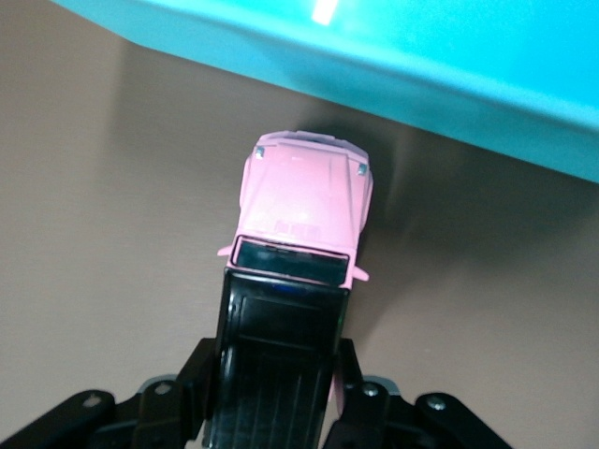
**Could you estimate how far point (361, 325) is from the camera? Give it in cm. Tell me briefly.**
The estimated depth of point (361, 325) from the camera is 17.9 centimeters.

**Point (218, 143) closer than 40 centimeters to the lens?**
yes

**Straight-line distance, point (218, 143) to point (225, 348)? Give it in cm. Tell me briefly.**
The straight-line distance between point (218, 143) and point (225, 348) is 9.9 centimeters.

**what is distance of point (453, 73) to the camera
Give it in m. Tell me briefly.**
Along the camera's viewing axis, point (453, 73) is 0.084 meters out.

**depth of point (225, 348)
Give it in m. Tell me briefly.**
Relative to the camera, point (225, 348) sits at a depth of 0.122 meters.

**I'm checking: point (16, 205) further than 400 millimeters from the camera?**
no

